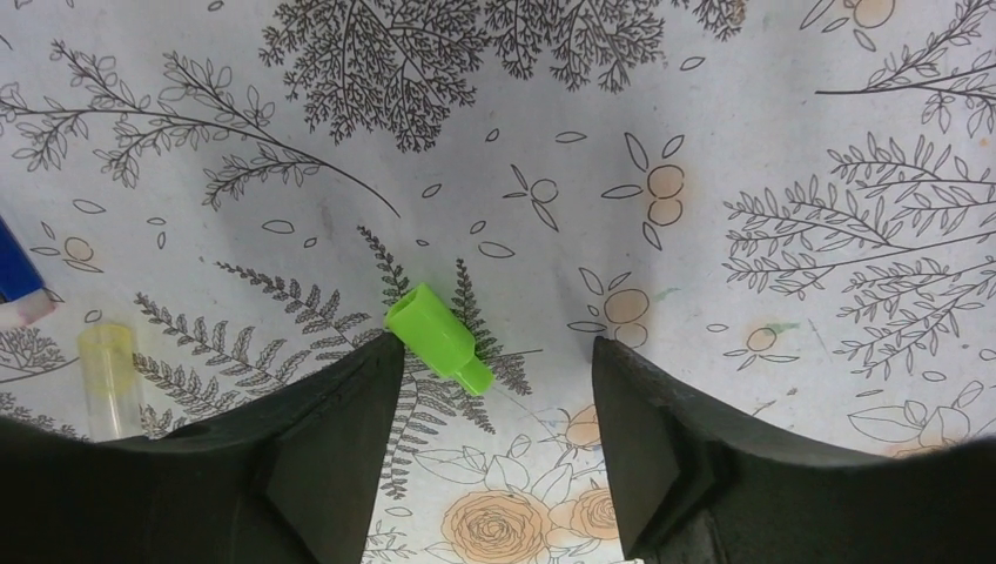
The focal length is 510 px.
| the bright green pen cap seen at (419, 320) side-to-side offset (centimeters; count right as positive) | -2.0 |
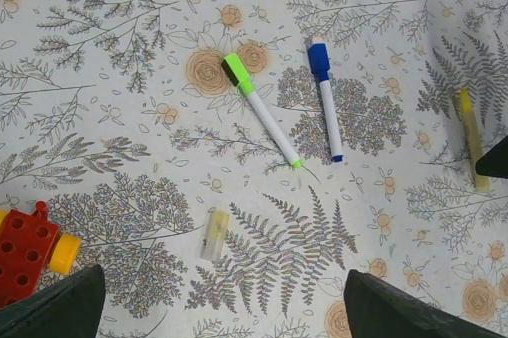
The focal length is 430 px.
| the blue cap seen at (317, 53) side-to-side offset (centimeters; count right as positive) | 7.8 |
